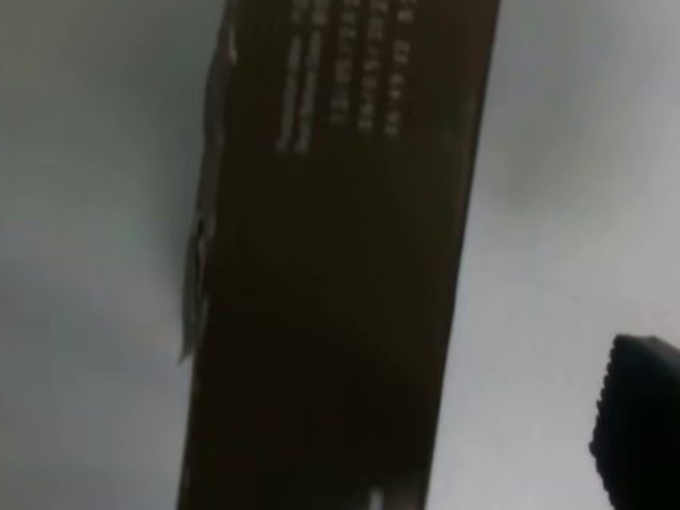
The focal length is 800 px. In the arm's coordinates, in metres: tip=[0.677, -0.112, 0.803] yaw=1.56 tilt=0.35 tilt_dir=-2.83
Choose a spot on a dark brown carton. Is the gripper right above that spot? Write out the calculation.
Dark brown carton: pixel (363, 219)
Going straight down, the gripper lands at: (276, 393)
Gap right in the image ≈ 0.012 m
Gap up in the image ≈ 0.027 m
Image right, in the arm's axes = (cos(yaw), sin(yaw)) = (cos(1.56), sin(1.56)) = (0.011, 1.000)
Image up, in the arm's axes = (-sin(yaw), cos(yaw)) = (-1.000, 0.011)
Move = gap right * image right + gap up * image up = 0.012 * (0.011, 1.000) + 0.027 * (-1.000, 0.011) = (-0.027, 0.012) m
Target = tip + move = (0.677, -0.112) + (-0.027, 0.012) = (0.650, -0.100) m
Length of the move = sqrt((-0.027)^2 + 0.012^2) = 0.030 m
Lined up (within 0.02 m)? 0.030 >= 0.02, so no
